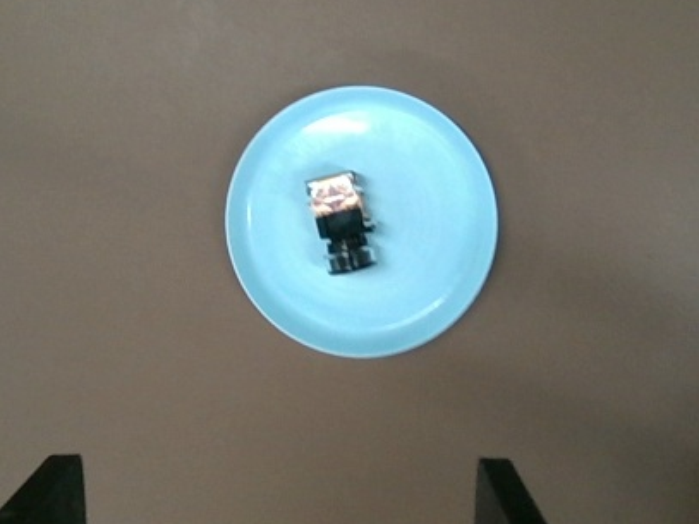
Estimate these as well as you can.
Please report the distance between the lens and the blue plate at pixel x=445, y=287. Tell me briefly.
=> Roughly 18.3 inches.
what is distance of the orange switch at pixel x=342, y=222 to the camera
Tell me briefly.
=> Depth: 17.7 inches.
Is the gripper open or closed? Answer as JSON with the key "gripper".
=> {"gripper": "open"}
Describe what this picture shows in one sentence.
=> A small black device with a shiny, orange-tinted top sits on a round light blue plate on a brown surface, with two dark gripper fingers at the bottom corners of the view.
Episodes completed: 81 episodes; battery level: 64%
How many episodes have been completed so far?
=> 81 episodes
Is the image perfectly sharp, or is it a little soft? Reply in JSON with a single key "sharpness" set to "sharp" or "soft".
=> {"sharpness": "soft"}
